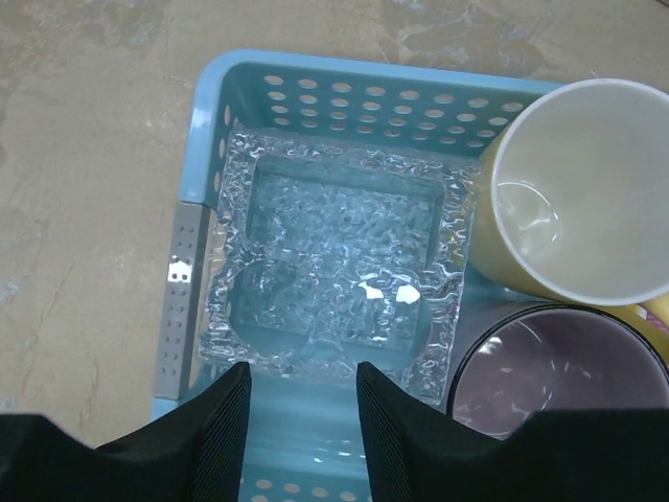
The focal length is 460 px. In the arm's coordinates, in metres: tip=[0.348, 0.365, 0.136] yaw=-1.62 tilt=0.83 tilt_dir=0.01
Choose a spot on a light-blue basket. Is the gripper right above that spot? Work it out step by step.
Light-blue basket: at (385, 105)
Spot straight below the gripper: (317, 338)
Error right in the image ≈ 0.035 m
Error up in the image ≈ 0.110 m
Image right, in the arm's axes = (cos(yaw), sin(yaw)) = (cos(-1.62), sin(-1.62)) = (-0.049, -0.999)
Image up, in the arm's axes = (-sin(yaw), cos(yaw)) = (0.999, -0.049)
Move = error right * image right + error up * image up = 0.035 * (-0.049, -0.999) + 0.110 * (0.999, -0.049) = (0.108, -0.040) m
Goal = tip + move = (0.348, 0.365) + (0.108, -0.040) = (0.456, 0.325) m
Length of the move = sqrt(0.108^2 + (-0.040)^2) = 0.115 m
Lined up (within 0.02 m)? 0.115 >= 0.02, so no
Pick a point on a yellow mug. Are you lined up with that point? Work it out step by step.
Yellow mug: at (603, 185)
Spot straight below the gripper: (317, 338)
Error right in the image ≈ 0.133 m
Error up in the image ≈ 0.072 m
Image right, in the arm's axes = (cos(yaw), sin(yaw)) = (cos(-1.62), sin(-1.62)) = (-0.049, -0.999)
Image up, in the arm's axes = (-sin(yaw), cos(yaw)) = (0.999, -0.049)
Move = error right * image right + error up * image up = 0.133 * (-0.049, -0.999) + 0.072 * (0.999, -0.049) = (0.065, -0.136) m
Goal = tip + move = (0.348, 0.365) + (0.065, -0.136) = (0.413, 0.229) m
Length of the move = sqrt(0.065^2 + (-0.136)^2) = 0.151 m
Lined up (within 0.02 m)? 0.151 >= 0.02, so no
